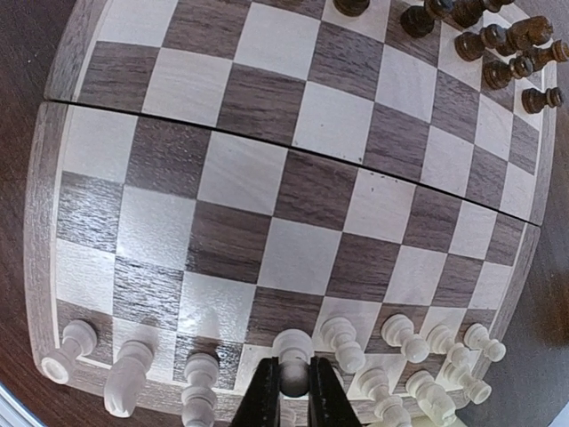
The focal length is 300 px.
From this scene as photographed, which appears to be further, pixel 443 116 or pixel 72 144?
pixel 443 116

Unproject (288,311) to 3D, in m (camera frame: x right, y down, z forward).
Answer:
(0.000, 0.044, 0.128)

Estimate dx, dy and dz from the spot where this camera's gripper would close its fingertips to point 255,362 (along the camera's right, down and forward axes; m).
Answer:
(-0.017, 0.017, 0.037)

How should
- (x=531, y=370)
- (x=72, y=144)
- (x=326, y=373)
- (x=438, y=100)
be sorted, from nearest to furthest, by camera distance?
(x=326, y=373) → (x=72, y=144) → (x=438, y=100) → (x=531, y=370)

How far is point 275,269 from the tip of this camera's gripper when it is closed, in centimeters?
4.5

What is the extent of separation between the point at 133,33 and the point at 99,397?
20.7 centimetres

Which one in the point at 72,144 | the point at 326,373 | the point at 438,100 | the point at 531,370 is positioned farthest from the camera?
the point at 531,370

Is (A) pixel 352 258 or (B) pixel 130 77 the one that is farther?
(A) pixel 352 258

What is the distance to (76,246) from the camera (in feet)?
0.351

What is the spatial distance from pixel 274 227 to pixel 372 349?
8.3cm

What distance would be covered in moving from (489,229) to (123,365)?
0.631 feet

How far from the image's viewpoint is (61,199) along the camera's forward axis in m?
0.103

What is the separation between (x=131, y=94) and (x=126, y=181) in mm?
35

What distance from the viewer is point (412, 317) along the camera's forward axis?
14.1 centimetres

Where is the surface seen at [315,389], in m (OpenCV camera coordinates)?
(0.007, 0.048, 0.072)

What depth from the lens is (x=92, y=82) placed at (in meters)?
0.098

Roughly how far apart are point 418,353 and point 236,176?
107 mm

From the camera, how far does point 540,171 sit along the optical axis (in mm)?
147

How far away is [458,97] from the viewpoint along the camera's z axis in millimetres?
128

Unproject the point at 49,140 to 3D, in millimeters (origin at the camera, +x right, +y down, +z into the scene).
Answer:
(-102, -30, 98)

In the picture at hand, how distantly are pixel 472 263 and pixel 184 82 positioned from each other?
0.167 m

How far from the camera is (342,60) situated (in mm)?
116

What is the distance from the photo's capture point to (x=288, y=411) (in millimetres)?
138

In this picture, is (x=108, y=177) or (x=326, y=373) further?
(x=108, y=177)

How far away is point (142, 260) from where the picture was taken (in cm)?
11.3

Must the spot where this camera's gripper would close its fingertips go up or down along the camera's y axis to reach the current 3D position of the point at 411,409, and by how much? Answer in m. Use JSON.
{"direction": "down", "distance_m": 0.074}

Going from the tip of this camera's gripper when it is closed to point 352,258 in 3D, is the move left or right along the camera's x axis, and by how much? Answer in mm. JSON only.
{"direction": "right", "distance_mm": 26}
